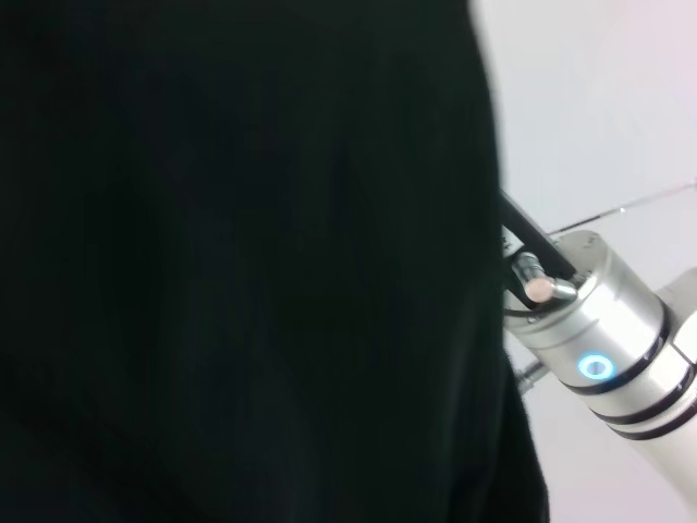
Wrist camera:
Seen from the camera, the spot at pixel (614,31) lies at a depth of 61.1 cm.
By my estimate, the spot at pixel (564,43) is 62.6 cm from the camera.
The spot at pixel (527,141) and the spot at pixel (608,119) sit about 7.3 cm from each other.
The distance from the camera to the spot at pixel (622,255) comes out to 61.4 cm.
